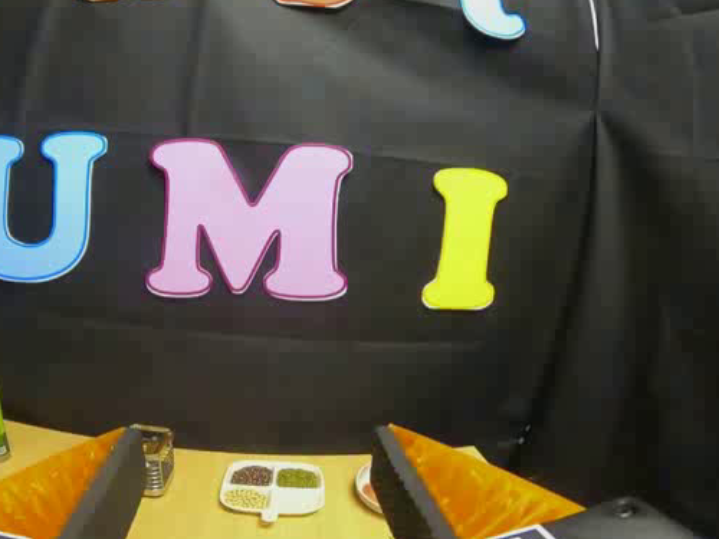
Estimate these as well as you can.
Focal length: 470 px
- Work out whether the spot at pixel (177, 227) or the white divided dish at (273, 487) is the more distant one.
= spot at pixel (177, 227)
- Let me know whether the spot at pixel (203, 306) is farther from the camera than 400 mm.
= Yes
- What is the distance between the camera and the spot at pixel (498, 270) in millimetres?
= 942
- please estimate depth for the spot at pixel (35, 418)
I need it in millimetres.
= 745
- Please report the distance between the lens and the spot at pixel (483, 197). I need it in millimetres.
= 914
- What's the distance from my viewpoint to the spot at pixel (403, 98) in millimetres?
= 858
